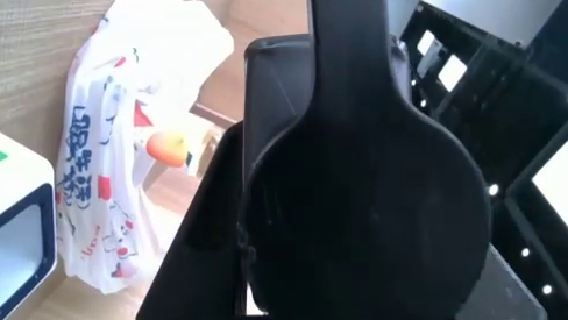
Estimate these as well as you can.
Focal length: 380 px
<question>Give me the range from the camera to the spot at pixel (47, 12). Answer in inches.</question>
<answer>10.3 in</answer>
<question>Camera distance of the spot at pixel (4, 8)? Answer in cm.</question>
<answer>22.3 cm</answer>
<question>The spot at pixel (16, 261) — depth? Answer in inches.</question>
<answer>10.0 in</answer>
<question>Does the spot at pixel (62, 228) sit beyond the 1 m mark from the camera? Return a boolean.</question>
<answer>false</answer>
